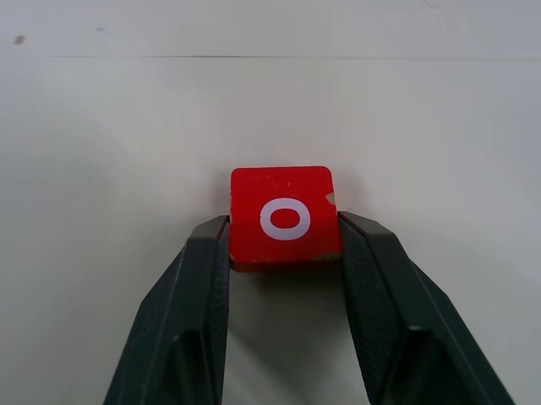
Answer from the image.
### Determine the physical width of the red block at [284, 219]. Answer in centimetres. Digits only.
3.0

